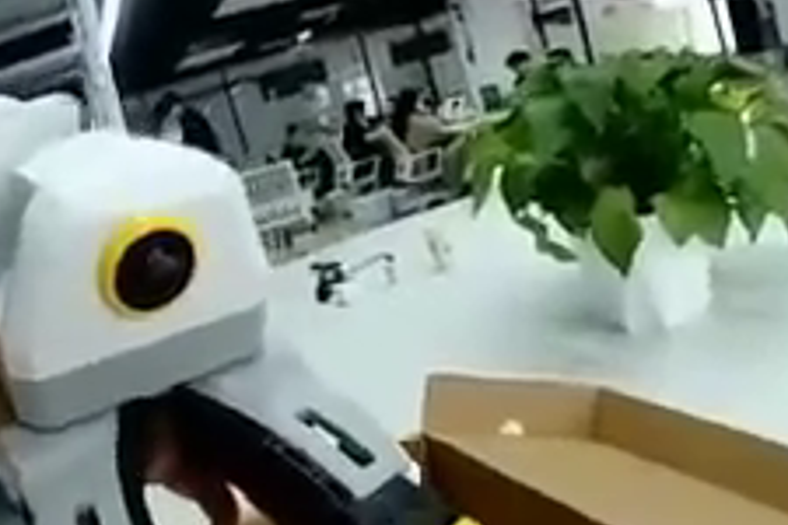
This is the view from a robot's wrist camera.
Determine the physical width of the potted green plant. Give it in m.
Around 0.240 m
